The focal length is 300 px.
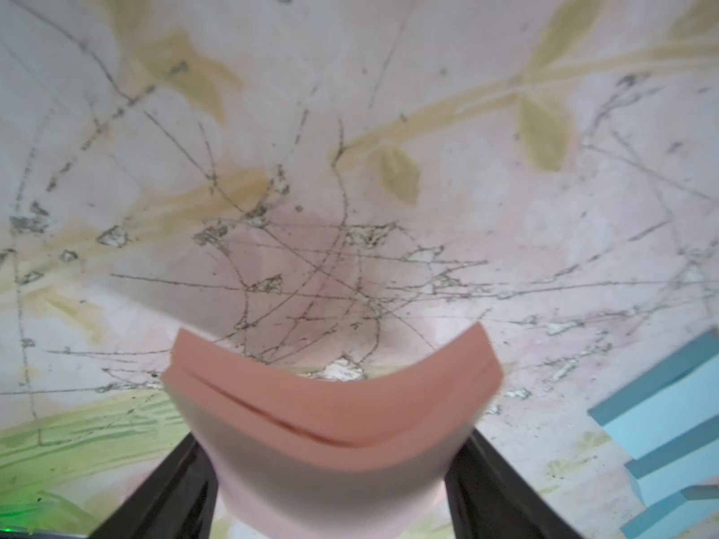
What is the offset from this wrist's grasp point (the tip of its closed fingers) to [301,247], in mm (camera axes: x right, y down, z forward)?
(-11, -55, 6)

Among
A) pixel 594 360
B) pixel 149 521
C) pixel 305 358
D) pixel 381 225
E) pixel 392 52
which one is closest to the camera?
pixel 149 521

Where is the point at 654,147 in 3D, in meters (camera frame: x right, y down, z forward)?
(0.105, -0.041, 0.118)

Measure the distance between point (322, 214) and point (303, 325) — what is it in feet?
0.143

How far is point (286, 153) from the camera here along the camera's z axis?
0.281 feet

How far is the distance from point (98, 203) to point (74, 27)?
39mm

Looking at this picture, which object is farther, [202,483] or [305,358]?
[305,358]

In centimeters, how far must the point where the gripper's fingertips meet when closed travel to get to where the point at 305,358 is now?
3.7

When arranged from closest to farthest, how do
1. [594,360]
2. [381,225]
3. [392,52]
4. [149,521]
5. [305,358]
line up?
[149,521] < [392,52] < [381,225] < [305,358] < [594,360]

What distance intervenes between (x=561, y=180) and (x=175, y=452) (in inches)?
5.76

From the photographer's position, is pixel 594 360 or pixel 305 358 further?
pixel 594 360

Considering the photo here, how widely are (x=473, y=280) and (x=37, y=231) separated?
0.148m

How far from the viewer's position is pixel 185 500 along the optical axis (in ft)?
0.246

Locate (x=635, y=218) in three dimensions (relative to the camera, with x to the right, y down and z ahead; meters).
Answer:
(0.111, -0.020, 0.134)

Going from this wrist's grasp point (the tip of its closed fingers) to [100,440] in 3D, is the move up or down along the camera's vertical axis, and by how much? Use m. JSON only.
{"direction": "down", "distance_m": 0.021}

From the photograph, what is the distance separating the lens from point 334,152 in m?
0.089

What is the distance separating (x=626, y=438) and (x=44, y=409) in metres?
0.319

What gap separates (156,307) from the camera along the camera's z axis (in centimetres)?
9.9

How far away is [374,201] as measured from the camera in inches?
3.94

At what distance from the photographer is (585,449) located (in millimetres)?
238

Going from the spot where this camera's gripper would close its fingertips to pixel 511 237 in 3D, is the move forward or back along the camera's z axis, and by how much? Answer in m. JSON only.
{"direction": "forward", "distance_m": 0.026}

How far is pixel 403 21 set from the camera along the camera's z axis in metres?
0.078

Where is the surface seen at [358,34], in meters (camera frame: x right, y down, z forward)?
(-0.001, -0.056, 0.076)

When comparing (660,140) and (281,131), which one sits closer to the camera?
(281,131)

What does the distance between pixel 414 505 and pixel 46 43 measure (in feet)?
0.497

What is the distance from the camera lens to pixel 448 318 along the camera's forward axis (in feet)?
0.446

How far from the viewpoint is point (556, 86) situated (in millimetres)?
97
